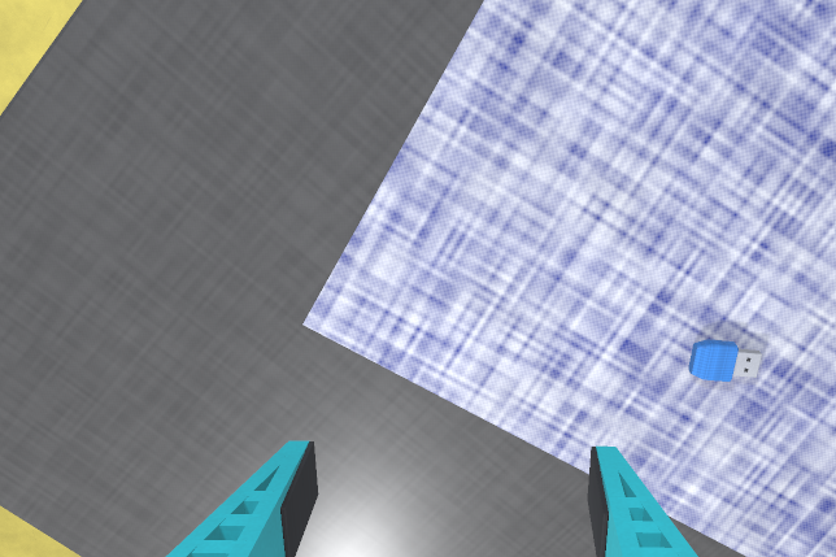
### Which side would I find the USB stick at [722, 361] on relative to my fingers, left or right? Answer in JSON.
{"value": "right"}

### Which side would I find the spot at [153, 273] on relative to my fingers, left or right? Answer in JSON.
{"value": "left"}

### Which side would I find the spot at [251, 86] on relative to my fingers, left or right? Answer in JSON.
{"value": "left"}

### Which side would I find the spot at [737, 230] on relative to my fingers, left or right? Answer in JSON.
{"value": "right"}

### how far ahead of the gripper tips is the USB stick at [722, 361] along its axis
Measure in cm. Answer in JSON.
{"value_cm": 16.6}

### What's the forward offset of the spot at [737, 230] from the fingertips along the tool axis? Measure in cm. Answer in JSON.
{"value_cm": 17.6}

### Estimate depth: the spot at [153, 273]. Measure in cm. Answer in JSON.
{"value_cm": 33.8}

